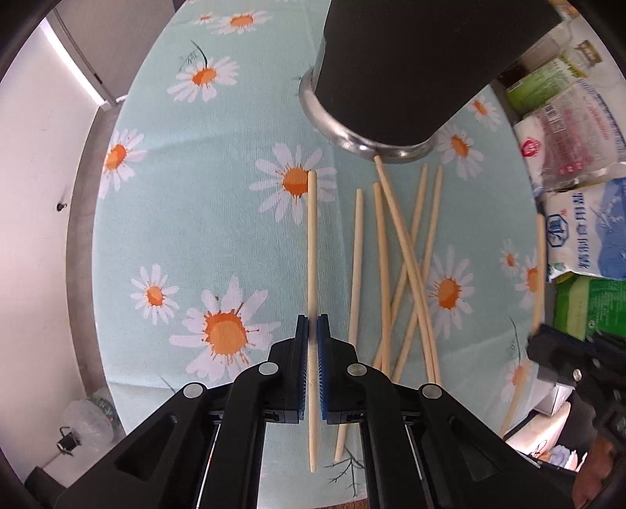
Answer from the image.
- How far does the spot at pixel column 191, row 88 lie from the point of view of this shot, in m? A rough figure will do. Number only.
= 0.14
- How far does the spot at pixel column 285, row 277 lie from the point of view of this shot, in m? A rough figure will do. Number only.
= 0.14
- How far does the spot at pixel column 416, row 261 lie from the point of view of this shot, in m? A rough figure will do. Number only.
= 0.15
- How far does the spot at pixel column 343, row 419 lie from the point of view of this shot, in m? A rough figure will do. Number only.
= 0.07
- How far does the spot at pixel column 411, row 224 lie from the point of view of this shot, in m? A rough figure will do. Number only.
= 0.16
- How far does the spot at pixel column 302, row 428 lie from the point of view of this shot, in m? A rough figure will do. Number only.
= 0.14
